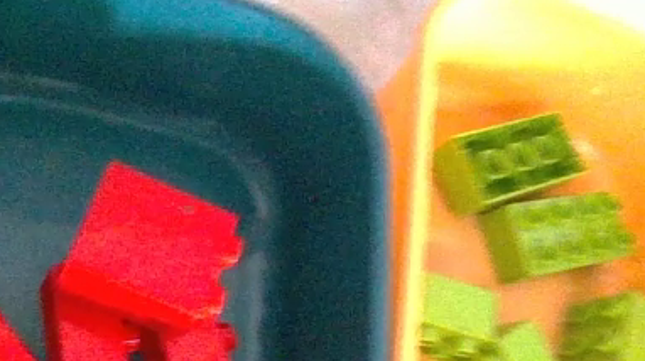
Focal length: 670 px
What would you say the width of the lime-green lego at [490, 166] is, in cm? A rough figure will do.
roughly 3 centimetres

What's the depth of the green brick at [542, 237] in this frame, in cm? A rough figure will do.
roughly 28 centimetres

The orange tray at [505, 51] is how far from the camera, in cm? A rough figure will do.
roughly 28 centimetres

